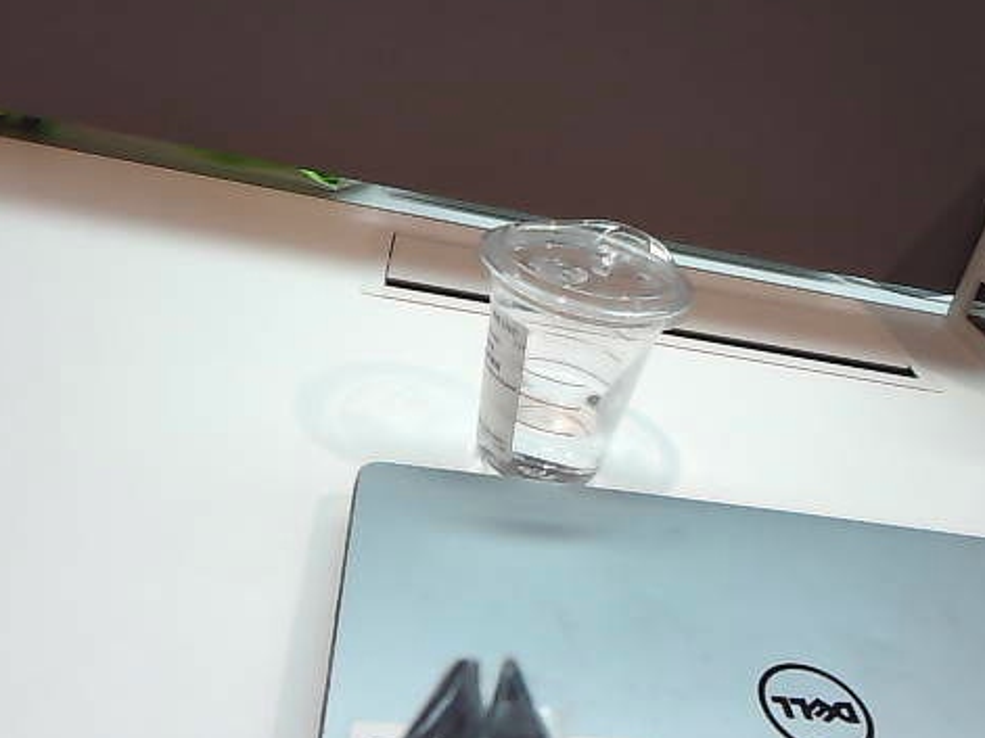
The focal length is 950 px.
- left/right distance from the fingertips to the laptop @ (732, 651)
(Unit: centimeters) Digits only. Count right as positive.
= +6.2
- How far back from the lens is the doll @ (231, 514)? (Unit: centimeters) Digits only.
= not in the image
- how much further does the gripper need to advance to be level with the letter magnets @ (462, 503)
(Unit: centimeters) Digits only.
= not in view
